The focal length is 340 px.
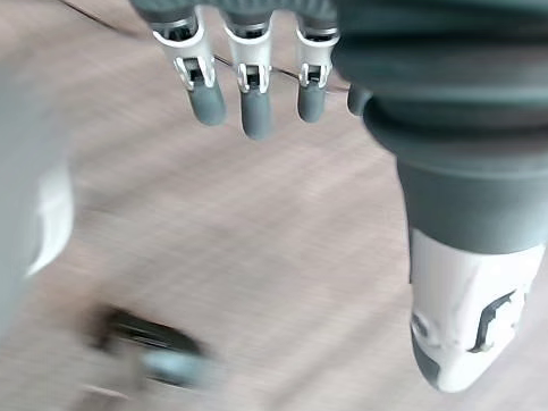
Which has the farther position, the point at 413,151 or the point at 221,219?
the point at 221,219

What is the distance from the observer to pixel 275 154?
2.127 feet

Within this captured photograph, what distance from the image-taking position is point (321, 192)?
0.672 m

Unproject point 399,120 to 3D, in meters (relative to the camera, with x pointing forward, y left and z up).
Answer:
(0.065, -0.025, 0.017)

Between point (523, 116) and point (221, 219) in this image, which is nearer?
point (523, 116)

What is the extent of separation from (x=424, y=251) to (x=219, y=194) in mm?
566

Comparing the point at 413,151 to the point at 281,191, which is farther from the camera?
the point at 281,191

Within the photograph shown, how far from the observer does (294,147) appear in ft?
2.153

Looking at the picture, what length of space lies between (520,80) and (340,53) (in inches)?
1.26

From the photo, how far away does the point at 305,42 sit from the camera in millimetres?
151

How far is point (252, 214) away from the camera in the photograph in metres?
0.644

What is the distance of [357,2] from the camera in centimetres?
6.0

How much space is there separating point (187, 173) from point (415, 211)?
56.6 centimetres

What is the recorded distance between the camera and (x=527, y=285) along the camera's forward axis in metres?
0.075

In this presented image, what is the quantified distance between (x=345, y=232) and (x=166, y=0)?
2.068 feet

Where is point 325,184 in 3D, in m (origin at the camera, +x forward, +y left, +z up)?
(0.673, -0.102, 0.043)

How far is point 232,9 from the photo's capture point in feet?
0.287

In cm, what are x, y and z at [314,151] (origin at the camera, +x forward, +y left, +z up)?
(66.7, -8.1, 10.8)

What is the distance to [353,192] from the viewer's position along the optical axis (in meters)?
0.688

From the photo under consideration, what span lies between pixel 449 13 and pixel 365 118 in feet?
0.093

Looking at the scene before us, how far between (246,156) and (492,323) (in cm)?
57.9
